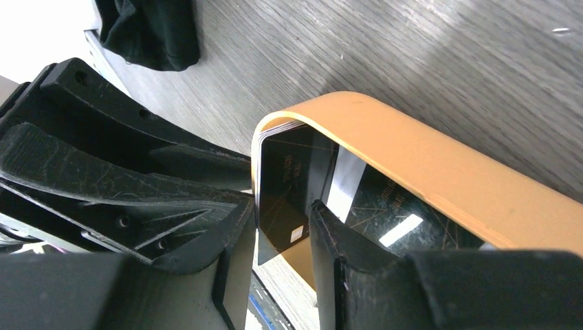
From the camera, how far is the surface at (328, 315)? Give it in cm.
7.7cm
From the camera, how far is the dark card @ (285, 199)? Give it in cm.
15.8cm
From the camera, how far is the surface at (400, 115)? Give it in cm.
11.4cm
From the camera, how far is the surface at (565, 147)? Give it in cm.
8.9cm
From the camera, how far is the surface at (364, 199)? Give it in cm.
15.1cm
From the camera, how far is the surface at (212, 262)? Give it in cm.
6.8cm
